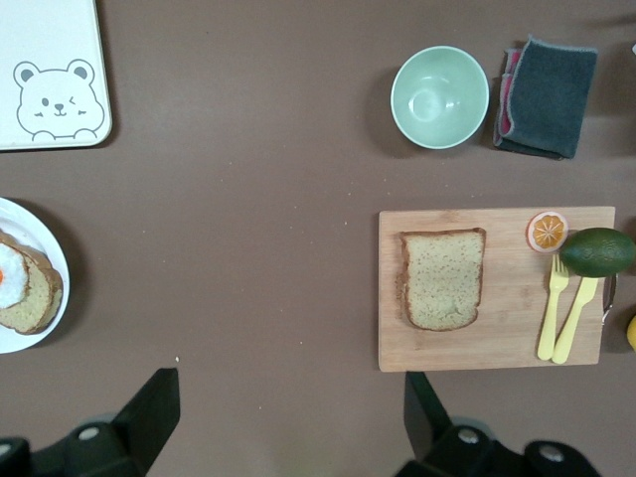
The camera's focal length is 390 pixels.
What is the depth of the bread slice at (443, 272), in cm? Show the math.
Actual size ≈ 14.1 cm
Opposite edges: (442, 232), (446, 330)
Size in pixels = √((446 - 442)² + (330 - 232)²) = 98 px
Depth = focal length · actual size / size in pixels = 390 · 14.1 / 98 = 56.1 cm
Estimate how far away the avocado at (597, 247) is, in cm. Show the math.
Actual size ≈ 6.3 cm
Opposite edges: (597, 228), (597, 276)
Size in pixels = 276 - 228 = 48 px
Depth = focal length · actual size / size in pixels = 390 · 6.3 / 48 = 51.2 cm
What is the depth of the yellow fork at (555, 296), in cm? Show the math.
Actual size ≈ 14.9 cm
Opposite edges: (545, 360), (561, 262)
Size in pixels = √((561 - 545)² + (360 - 262)²) = 99 px
Depth = focal length · actual size / size in pixels = 390 · 14.9 / 99 = 58.7 cm
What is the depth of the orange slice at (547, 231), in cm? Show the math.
Actual size ≈ 5.6 cm
Opposite edges: (547, 212), (547, 251)
Size in pixels = 251 - 212 = 39 px
Depth = focal length · actual size / size in pixels = 390 · 5.6 / 39 = 56.0 cm
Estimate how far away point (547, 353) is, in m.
0.560
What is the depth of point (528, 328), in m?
0.559
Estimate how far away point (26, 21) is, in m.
0.491
